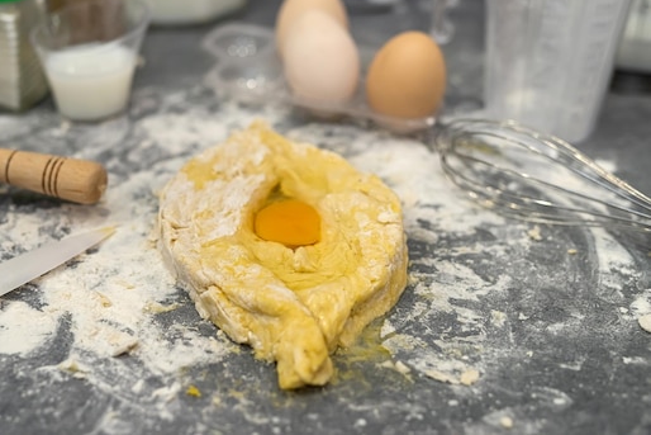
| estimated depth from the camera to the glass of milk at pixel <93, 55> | 35.3 in |
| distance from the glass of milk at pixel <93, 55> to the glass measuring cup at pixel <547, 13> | 11.6 in |
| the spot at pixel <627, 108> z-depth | 36.3 in |
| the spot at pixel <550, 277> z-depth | 30.2 in |
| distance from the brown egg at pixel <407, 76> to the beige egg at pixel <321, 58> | 2.3 in |
